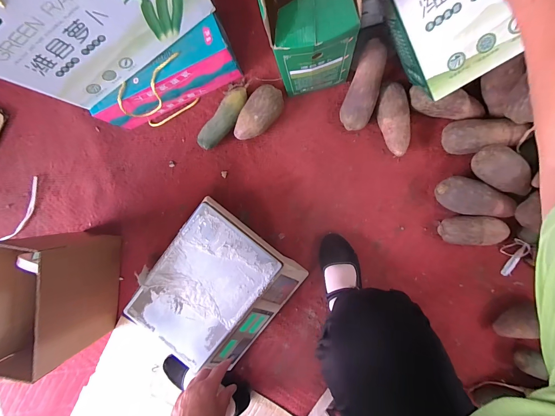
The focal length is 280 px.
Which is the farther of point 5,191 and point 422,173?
point 5,191

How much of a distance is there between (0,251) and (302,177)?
2.141 ft

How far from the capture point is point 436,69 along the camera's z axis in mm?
478

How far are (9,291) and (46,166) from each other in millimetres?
371

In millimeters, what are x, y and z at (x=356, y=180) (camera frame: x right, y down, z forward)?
(194, -67, 686)

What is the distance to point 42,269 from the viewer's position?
54.7cm

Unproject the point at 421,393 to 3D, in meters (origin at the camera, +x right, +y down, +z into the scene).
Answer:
(0.143, 0.185, 0.279)

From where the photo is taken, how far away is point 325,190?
0.700 m

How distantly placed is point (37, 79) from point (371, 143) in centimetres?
67.7

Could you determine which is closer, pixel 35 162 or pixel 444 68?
pixel 444 68

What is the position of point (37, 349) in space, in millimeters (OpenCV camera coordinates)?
(-473, 279, 552)

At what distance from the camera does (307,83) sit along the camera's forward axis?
1.971 feet

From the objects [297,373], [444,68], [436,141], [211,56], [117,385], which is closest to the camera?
[444,68]

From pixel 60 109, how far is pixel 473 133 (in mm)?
1018

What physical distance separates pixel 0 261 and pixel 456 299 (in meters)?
1.002

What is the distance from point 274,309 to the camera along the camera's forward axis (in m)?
0.709

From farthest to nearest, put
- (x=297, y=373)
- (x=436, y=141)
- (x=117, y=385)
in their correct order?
(x=117, y=385)
(x=297, y=373)
(x=436, y=141)

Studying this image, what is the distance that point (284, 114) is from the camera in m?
0.702

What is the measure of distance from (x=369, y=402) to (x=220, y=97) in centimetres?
69.0

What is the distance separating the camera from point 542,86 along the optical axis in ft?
0.828

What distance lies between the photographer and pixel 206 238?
0.639 meters

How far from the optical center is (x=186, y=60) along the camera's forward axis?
0.584 meters
